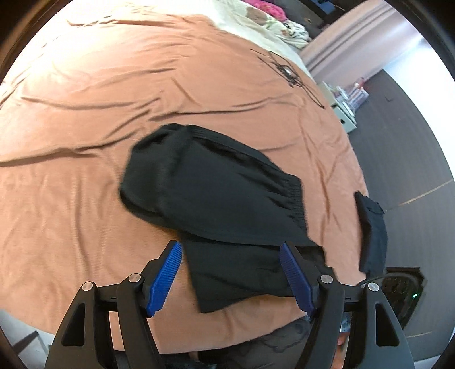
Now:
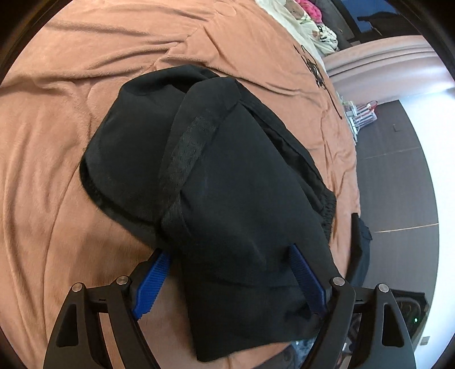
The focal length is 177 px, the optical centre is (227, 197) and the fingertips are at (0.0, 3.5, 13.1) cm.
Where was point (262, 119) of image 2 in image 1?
[217, 142]
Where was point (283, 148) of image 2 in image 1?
[237, 156]
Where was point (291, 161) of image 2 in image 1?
[248, 163]
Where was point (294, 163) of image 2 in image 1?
[250, 164]
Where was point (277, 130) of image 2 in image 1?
[229, 146]
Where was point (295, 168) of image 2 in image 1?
[249, 167]
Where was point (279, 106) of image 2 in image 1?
[247, 121]
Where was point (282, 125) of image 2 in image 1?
[234, 141]
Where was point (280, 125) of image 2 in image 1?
[233, 142]
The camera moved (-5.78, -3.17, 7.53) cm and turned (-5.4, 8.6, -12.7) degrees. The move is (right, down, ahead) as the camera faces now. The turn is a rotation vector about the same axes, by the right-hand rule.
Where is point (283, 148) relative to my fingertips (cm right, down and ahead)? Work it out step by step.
Match in image 1: (237, 156)
Lens distortion: small
Without the rotation = (237, 156) rotated by (5.4, -8.6, 12.7) degrees = (221, 138)
Parallax in x = 221 - 283 = -62 px
Pixels from centre = 221 - 227 = -6 px
Depth = (focal length · move right - pixels from centre · move ahead) / parallax = (177 · (-5.78) - (-6) · 7.53) / (-62) = (-1023.06 - (-45.18)) / (-62) = -977.88 / (-62) = 15.8 cm
Right of the camera ≈ 5.2 cm
Down from the camera ≈ -4.6 cm
From the fingertips = (right, down, depth) - fingertips = (5.2, -4.6, 15.8) - (0.0, 3.5, 13.1) = (5.2, -8.1, 2.7) cm
If I closed now, would that point be between the fingertips? no
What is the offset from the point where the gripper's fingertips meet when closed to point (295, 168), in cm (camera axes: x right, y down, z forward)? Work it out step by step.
Match in image 1: (249, 167)
Lens distortion: small
Without the rotation = (249, 167) rotated by (5.4, -8.6, 12.7) degrees = (231, 153)
Parallax in x = 231 - 295 = -64 px
Pixels from centre = 231 - 227 = 4 px
Depth = (focal length · move right - pixels from centre · move ahead) / parallax = (177 · (-5.78) - 4 · 7.53) / (-64) = (-1023.06 - 30.12) / (-64) = -1053.18 / (-64) = 16.5 cm
Right of the camera ≈ 6.7 cm
Down from the camera ≈ -2.8 cm
From the fingertips = (right, down, depth) - fingertips = (6.7, -2.8, 16.5) - (0.0, 3.5, 13.1) = (6.7, -6.3, 3.4) cm
If I closed now, would that point be between the fingertips? no
